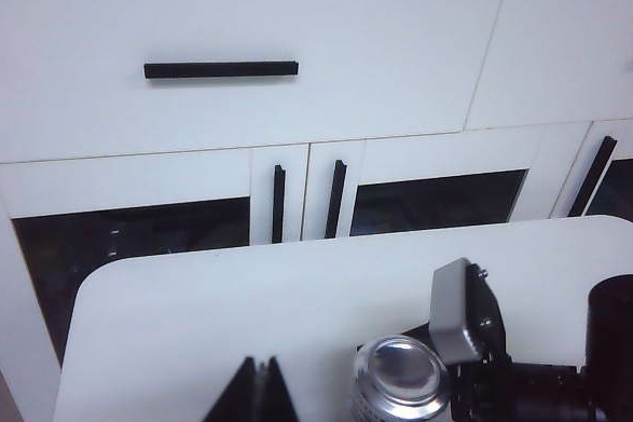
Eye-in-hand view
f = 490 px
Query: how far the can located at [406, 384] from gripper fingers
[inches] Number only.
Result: 10.3
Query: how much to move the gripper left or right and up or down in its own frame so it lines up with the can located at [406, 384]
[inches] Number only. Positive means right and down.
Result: [2.9, 7.8]
